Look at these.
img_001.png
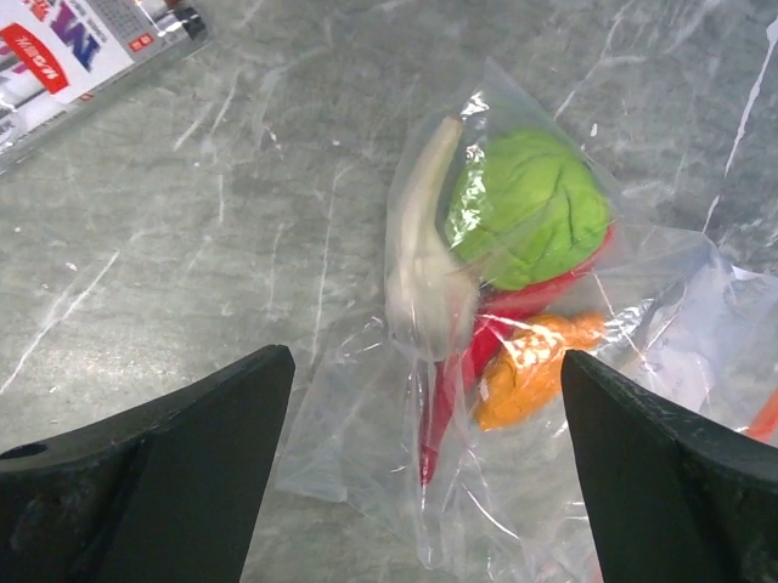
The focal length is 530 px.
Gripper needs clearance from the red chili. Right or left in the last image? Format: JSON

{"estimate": "left"}

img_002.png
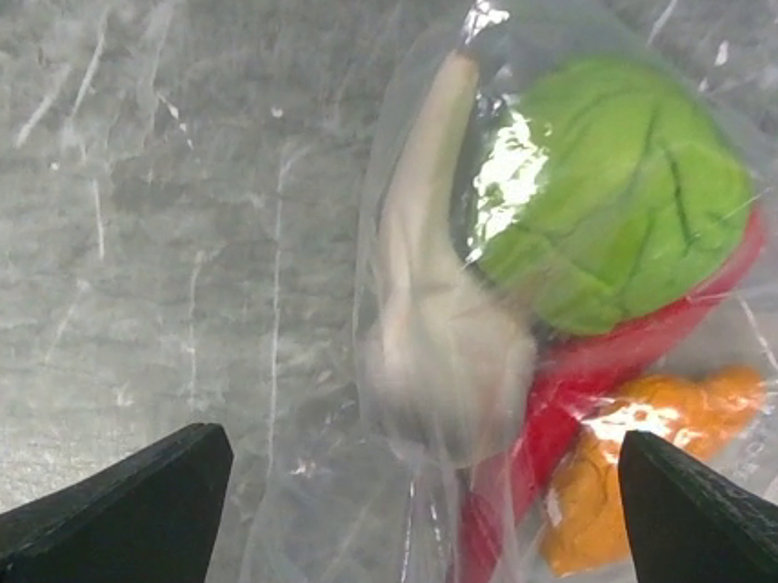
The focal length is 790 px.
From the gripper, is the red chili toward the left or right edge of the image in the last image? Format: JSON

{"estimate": "right"}

